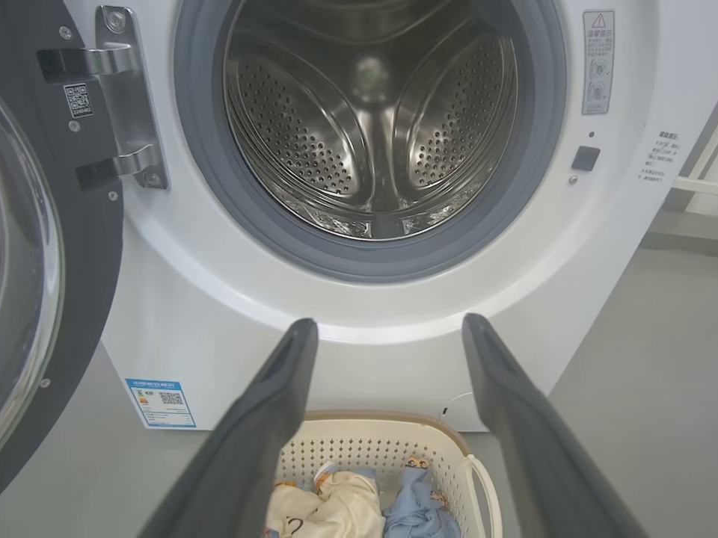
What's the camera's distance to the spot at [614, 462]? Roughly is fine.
Maybe 0.53 m.
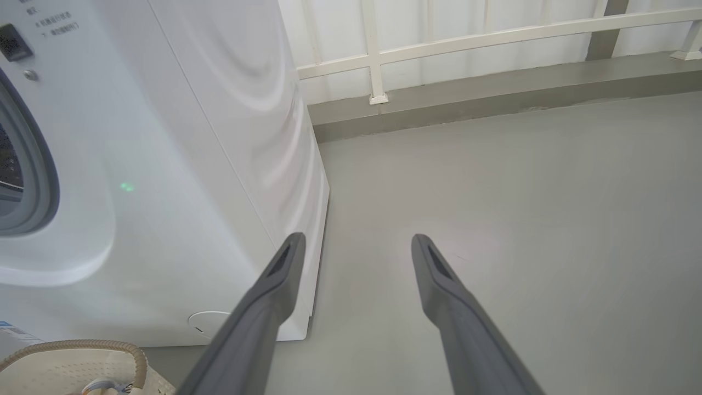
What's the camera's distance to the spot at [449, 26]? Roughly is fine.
Maybe 0.82 m.
